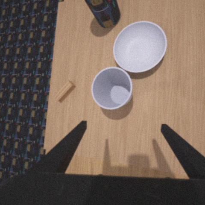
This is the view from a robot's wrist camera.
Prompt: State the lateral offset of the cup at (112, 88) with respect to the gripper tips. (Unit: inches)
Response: Left: 0.9 in.

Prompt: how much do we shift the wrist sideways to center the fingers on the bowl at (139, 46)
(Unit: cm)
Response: Right: 4.5 cm.

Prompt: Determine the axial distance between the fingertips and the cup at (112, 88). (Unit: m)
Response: 0.168 m.

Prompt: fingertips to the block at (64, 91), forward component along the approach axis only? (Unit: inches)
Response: 7.4 in.

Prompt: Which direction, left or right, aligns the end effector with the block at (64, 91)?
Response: Left.

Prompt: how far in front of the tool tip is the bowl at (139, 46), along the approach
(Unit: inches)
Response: 7.4 in.

